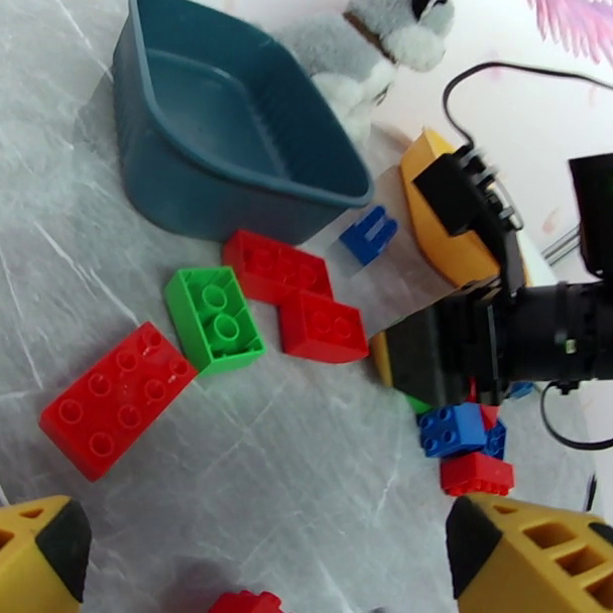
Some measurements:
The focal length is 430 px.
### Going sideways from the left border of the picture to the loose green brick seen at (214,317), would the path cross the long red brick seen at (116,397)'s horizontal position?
yes

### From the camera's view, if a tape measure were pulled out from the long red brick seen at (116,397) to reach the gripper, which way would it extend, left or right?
right

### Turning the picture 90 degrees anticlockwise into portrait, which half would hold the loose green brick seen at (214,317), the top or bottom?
bottom

